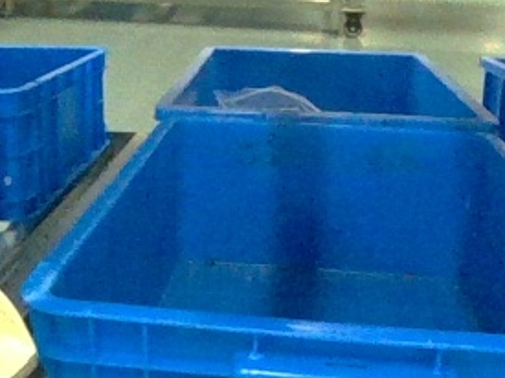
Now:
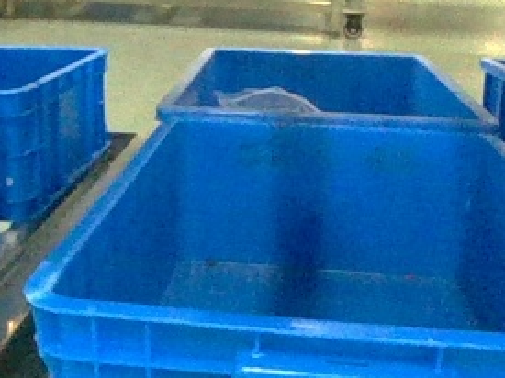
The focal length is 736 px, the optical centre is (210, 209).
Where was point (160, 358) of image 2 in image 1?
[158, 360]
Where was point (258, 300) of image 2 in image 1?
[256, 300]
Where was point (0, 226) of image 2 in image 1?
out of view
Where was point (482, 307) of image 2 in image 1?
[481, 307]
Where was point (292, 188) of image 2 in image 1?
[292, 187]
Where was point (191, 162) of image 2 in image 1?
[190, 161]
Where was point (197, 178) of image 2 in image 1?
[196, 178]
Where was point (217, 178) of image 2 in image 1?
[216, 178]
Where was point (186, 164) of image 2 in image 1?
[185, 163]
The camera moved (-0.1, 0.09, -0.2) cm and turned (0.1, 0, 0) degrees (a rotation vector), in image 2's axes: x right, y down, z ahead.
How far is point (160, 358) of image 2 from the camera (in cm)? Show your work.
Same point in image 1: (158, 360)
Lens distortion: small
Without the rotation = (158, 360) rotated by (-0.1, 0, 0) degrees = (158, 361)
Shift in y = 361 - 358 = 3 px, too small to triangulate
Estimated depth ≈ 35.1 cm
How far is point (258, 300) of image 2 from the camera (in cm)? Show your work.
Same point in image 1: (256, 300)
Lens distortion: small
Without the rotation = (256, 300) rotated by (-0.1, 0, 0) degrees = (256, 301)
Shift in x = 256 - 258 = -2 px, too small to triangulate
Estimated depth ≈ 72.4 cm
